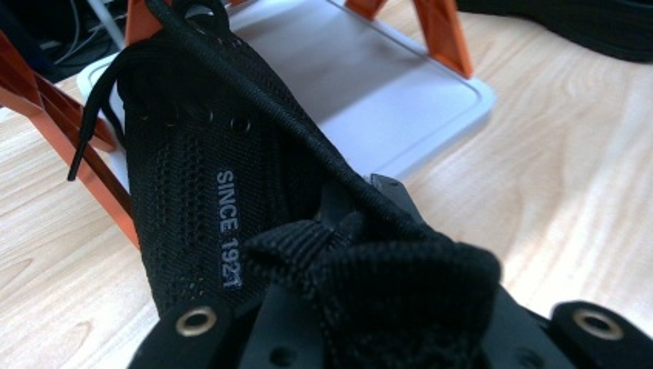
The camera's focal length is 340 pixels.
Query: Does the black knit sneaker at pixel (222,200) or pixel (438,297) sit farther from the camera?
Result: black knit sneaker at pixel (222,200)
Query: How far does pixel (555,319) lie from the point of view of this shot in cm? Digits only.
Result: 6.4
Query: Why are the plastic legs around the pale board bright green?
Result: The plastic legs aren't green; they're orange.
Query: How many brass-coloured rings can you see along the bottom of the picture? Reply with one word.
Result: Two
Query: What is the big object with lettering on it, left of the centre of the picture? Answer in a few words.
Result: A black knit sneaker
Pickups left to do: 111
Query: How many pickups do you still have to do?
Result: I still have 111 pickups to do.
